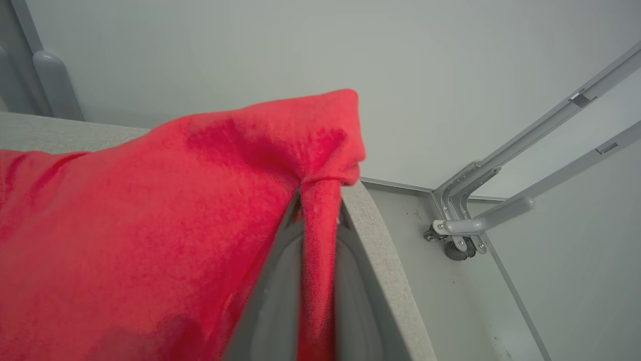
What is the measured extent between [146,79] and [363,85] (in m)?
0.385

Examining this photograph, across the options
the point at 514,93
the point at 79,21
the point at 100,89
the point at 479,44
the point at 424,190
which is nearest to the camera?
the point at 79,21

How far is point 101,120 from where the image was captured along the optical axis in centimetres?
44.5

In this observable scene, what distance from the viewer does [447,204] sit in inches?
30.20

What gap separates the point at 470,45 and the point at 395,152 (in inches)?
11.67

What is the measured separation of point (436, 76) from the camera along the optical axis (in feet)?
1.621

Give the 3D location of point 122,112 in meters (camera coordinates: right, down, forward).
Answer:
(-0.357, -0.120, 0.439)

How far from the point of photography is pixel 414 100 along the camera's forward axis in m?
0.533

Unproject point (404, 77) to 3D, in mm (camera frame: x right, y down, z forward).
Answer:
(174, -199, 483)

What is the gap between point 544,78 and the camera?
50.6cm

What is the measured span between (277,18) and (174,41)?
0.158m

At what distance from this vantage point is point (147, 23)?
1.092ft

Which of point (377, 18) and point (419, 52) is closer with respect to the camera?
point (377, 18)

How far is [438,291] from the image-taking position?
648 mm

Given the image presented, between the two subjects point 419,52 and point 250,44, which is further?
point 419,52

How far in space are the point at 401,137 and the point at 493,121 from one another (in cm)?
23.6

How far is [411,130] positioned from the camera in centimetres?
60.7

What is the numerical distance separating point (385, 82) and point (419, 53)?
78mm

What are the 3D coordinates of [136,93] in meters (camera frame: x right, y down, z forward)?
(-0.313, -0.146, 0.415)

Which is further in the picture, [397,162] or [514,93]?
[397,162]

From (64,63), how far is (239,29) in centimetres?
27.2

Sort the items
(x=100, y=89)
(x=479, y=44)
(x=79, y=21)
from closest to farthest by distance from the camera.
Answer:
(x=79, y=21)
(x=100, y=89)
(x=479, y=44)

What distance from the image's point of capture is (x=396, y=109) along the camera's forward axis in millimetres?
546
